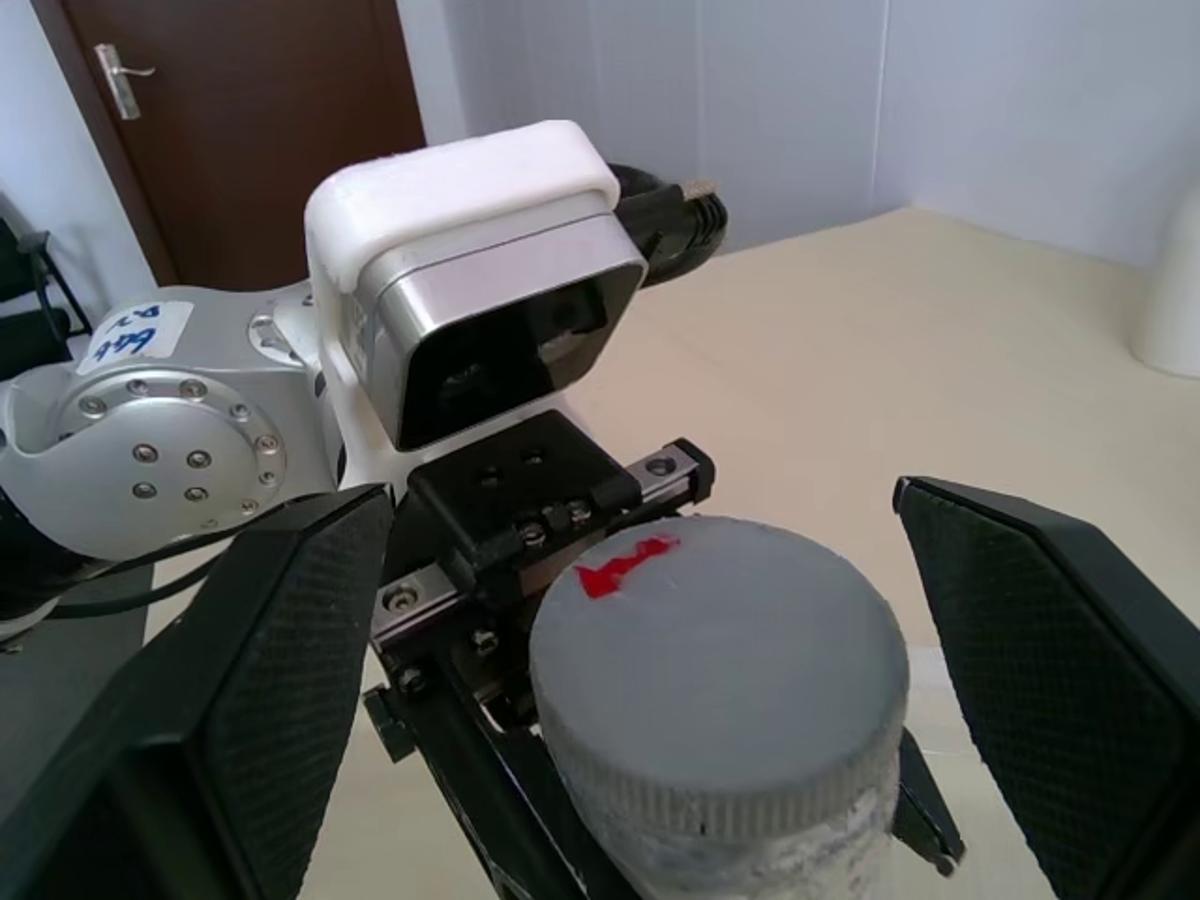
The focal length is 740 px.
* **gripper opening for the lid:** 4.4 centimeters.
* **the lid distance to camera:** 8.4 centimeters.
